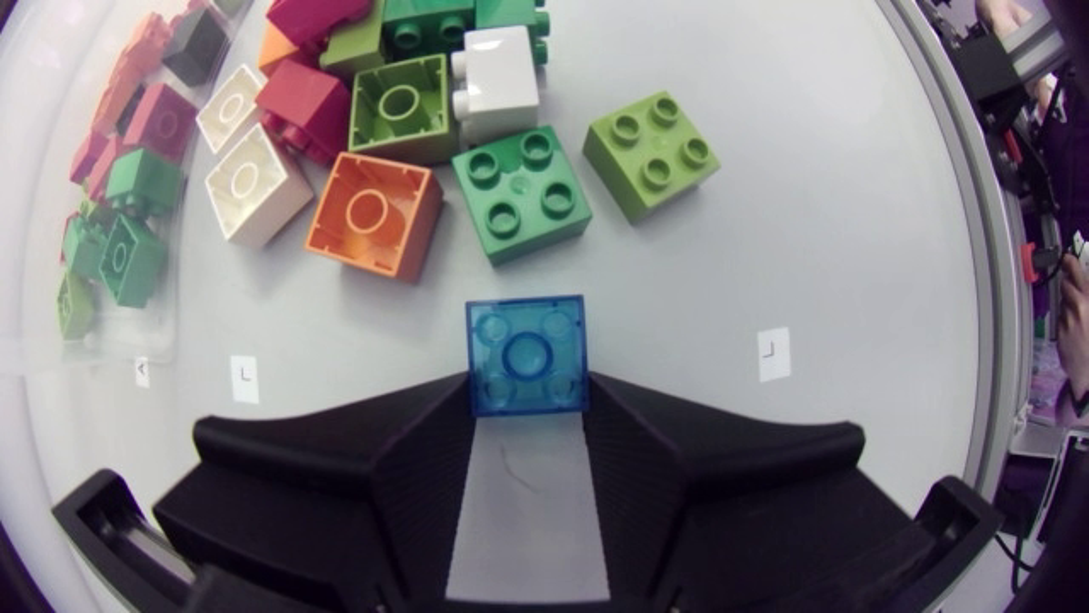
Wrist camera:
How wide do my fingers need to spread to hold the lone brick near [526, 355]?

3.1 cm

